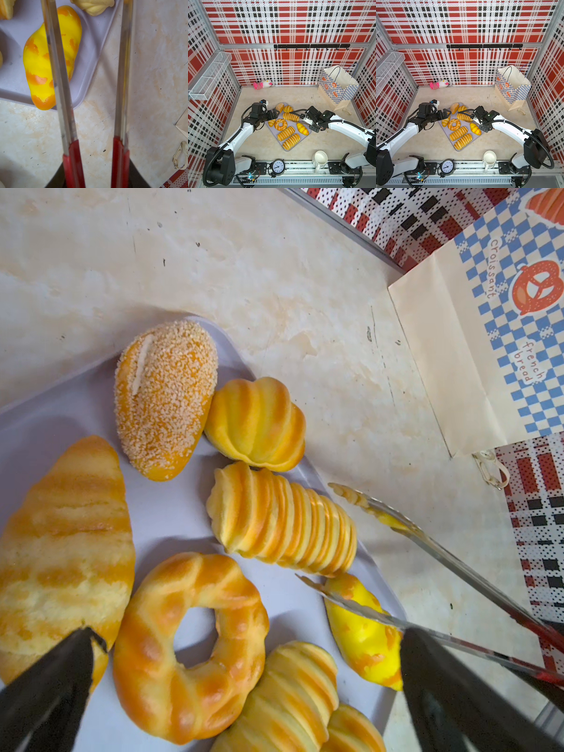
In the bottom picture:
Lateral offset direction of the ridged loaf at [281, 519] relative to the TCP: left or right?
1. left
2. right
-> 2
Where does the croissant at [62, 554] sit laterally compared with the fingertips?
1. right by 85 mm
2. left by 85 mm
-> 2
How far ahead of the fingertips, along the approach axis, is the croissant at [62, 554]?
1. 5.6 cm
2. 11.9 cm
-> 1
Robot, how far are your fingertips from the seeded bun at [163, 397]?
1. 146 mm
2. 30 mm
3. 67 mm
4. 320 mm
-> 1
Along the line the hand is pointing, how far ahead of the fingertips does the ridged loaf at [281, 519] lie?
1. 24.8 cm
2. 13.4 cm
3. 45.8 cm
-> 2
